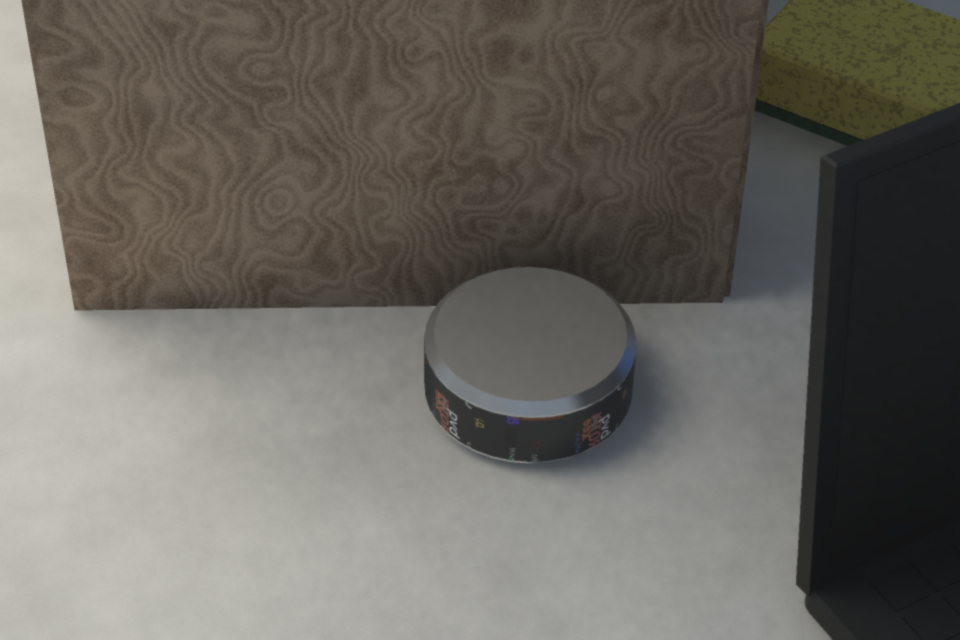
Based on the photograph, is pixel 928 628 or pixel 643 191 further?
pixel 643 191

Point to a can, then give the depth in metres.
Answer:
[529,364], 0.806 metres

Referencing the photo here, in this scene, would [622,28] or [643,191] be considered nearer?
[622,28]

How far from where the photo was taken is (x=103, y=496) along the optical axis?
31.52 inches

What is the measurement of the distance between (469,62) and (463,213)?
77mm

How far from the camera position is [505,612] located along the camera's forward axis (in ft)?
2.499

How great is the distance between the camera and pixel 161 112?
0.805 m

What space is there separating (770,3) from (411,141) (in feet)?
0.987

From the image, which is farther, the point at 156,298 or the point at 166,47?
the point at 156,298

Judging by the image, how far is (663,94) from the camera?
806 millimetres

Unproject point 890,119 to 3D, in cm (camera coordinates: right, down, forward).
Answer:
(18.7, -9.1, 93.9)

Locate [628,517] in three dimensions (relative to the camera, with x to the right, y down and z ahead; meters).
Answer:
(0.057, 0.076, 0.796)

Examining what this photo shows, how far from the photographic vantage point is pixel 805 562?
0.749 m

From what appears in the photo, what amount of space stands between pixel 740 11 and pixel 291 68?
17.3 cm

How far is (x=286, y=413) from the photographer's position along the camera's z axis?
2.736ft

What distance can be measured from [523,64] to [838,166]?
0.186 meters

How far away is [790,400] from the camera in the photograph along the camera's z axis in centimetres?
84.3

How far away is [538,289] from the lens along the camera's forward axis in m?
0.838
